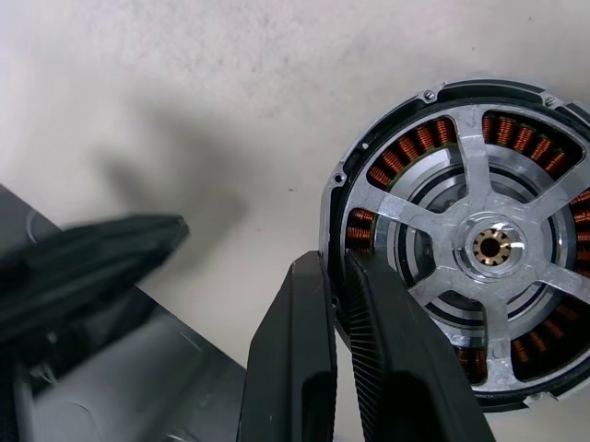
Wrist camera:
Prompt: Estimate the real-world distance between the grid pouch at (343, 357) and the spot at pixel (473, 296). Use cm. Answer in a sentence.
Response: I'd need a view that shows the grid pouch, and this one doesn't.

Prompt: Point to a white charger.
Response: I don't see a white charger.

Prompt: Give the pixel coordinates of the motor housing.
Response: (466, 250)

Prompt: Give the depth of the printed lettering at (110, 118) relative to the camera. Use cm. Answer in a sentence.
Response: I'd need a view that shows the printed lettering, and this one doesn't.

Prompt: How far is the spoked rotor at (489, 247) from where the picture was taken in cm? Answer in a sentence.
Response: The spoked rotor at (489, 247) sits about 8.7 cm away.

